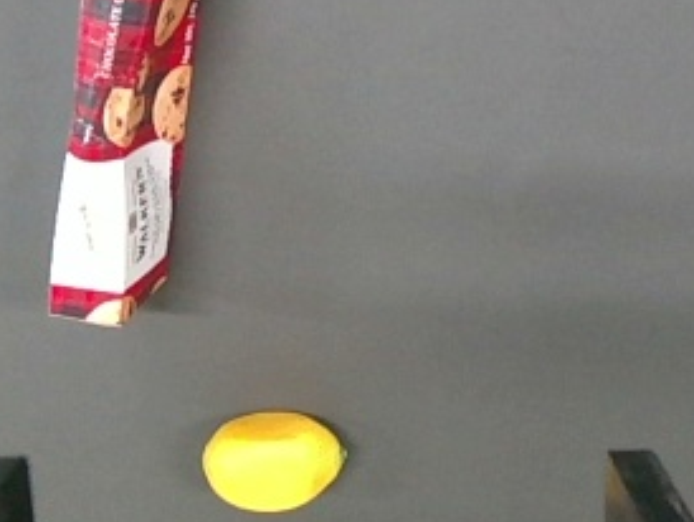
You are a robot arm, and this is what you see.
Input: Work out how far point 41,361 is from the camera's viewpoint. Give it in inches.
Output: 24.1
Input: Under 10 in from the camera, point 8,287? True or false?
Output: false
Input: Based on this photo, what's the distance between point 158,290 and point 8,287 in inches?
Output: 3.5
